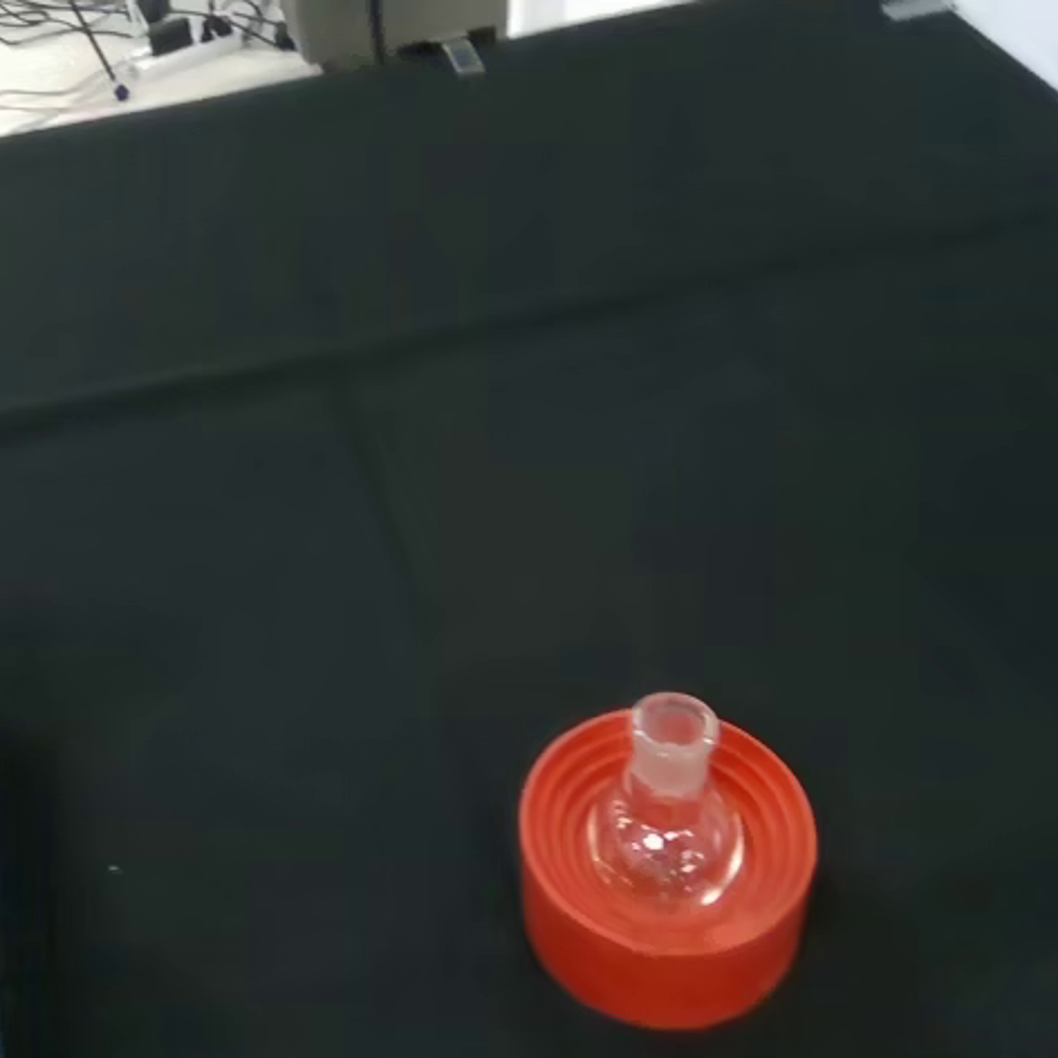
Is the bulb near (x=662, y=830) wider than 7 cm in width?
No.

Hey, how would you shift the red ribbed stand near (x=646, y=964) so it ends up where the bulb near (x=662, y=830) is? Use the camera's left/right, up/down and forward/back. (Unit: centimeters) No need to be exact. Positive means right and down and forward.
[1, -4, 1]

